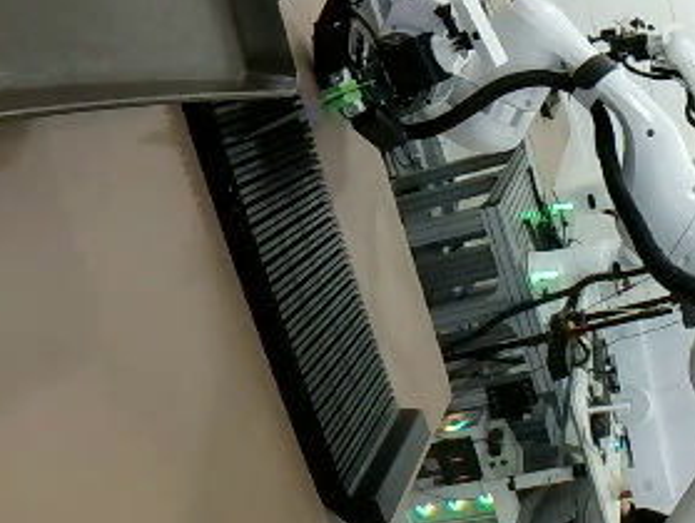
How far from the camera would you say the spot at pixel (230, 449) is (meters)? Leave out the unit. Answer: 0.623
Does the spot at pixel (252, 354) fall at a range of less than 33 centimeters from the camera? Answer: No.
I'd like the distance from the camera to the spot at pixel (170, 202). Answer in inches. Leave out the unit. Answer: 24.7
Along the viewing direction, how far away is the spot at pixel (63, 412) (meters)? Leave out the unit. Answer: 0.472
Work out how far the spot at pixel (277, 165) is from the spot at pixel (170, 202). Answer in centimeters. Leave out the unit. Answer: 15.6
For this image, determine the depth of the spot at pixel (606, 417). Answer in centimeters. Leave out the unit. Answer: 270.9
